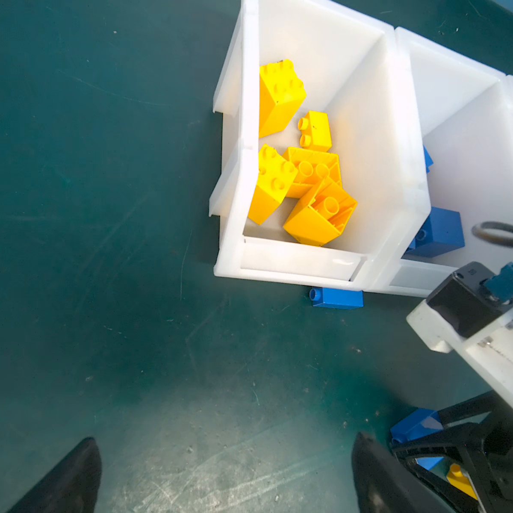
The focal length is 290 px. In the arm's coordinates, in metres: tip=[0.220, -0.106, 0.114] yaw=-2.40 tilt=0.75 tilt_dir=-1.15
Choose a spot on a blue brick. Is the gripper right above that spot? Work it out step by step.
Blue brick: pixel (328, 298)
Spot straight below the gripper: (177, 394)
Offset right in the picture ≈ 0.113 m
Offset up in the picture ≈ 0.064 m
Picture right, in the arm's axes = (cos(yaw), sin(yaw)) = (cos(-2.40), sin(-2.40)) = (-0.737, -0.675)
Picture up, in the arm's axes = (-sin(yaw), cos(yaw)) = (0.675, -0.737)
Move = offset right * picture right + offset up * picture up = 0.113 * (-0.737, -0.675) + 0.064 * (0.675, -0.737) = (-0.040, -0.123) m
Target = tip + move = (0.220, -0.106) + (-0.040, -0.123) = (0.180, -0.229) m
Length of the move = sqrt((-0.040)^2 + (-0.123)^2) = 0.129 m
Lined up (within 0.02 m)? 0.129 >= 0.02, so no
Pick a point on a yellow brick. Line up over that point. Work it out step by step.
Yellow brick: pixel (282, 86)
Spot straight below the gripper: (177, 394)
Offset right in the picture ≈ 0.065 m
Offset up in the picture ≈ 0.209 m
Picture right, in the arm's axes = (cos(yaw), sin(yaw)) = (cos(-2.40), sin(-2.40)) = (-0.737, -0.675)
Picture up, in the arm's axes = (-sin(yaw), cos(yaw)) = (0.675, -0.737)
Move = offset right * picture right + offset up * picture up = 0.065 * (-0.737, -0.675) + 0.209 * (0.675, -0.737) = (0.093, -0.198) m
Target = tip + move = (0.220, -0.106) + (0.093, -0.198) = (0.313, -0.304) m
Length of the move = sqrt(0.093^2 + (-0.198)^2) = 0.219 m
Already lined up (within 0.02 m)? 0.219 >= 0.02, so no
